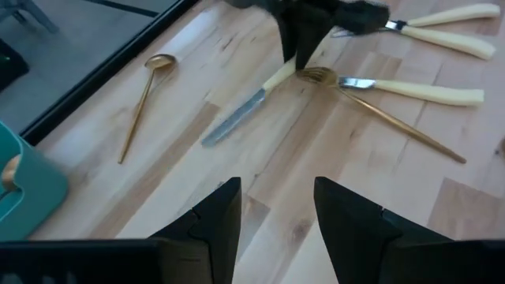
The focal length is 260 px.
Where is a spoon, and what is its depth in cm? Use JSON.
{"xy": [162, 60], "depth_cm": 41.0}
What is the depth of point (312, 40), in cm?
29.9
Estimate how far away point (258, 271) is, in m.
0.24
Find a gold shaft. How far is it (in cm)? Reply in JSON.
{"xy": [132, 130], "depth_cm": 36.0}
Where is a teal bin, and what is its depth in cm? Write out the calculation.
Position in the image: (28, 204)
Endpoints: (13, 181), (67, 181)
Apparent span = 67 - 13 = 54 px
Actual span ≈ 6.3 cm
Depth = focal length · actual span / apparent span = 260 · 6.3 / 54 = 30.3 cm
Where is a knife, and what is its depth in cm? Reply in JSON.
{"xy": [453, 97], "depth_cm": 28.6}
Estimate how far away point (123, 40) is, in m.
2.05
